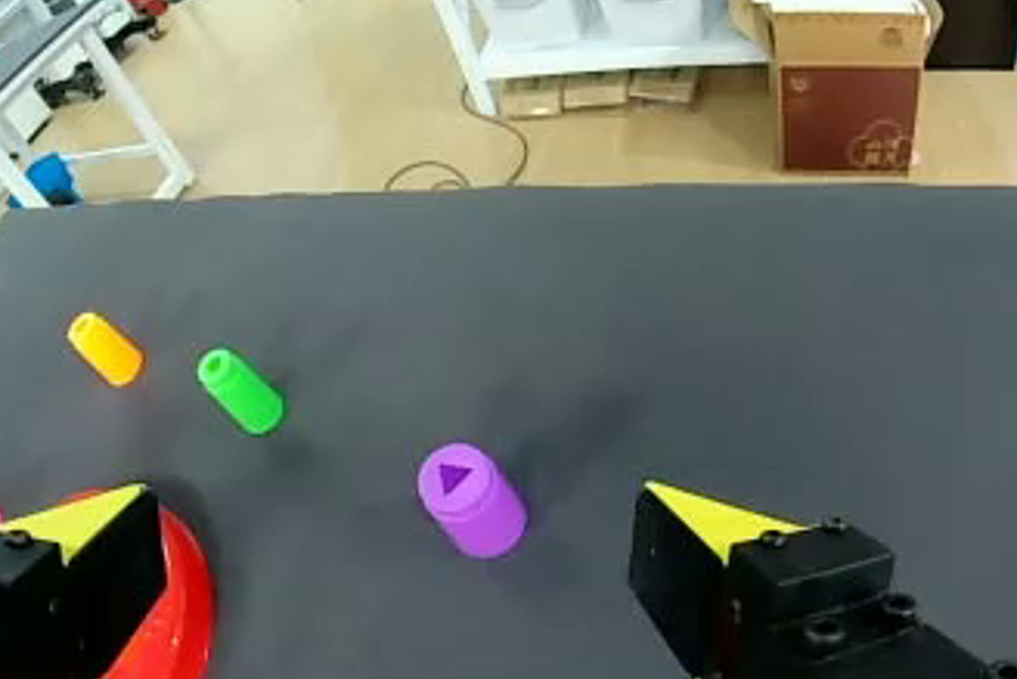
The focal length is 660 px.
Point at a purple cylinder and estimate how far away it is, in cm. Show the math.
Location: (463, 497)
Endpoints: (438, 526), (503, 478)
Span in pixels = sqrt((503 - 438)^2 + (526 - 478)^2) = 81 px
True span ≈ 3.2 cm
Depth = focal length * true span / span in pixels = 660 * 3.2 / 81 = 26.1 cm
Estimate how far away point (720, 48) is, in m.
1.424
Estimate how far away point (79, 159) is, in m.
2.706
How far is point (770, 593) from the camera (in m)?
0.064
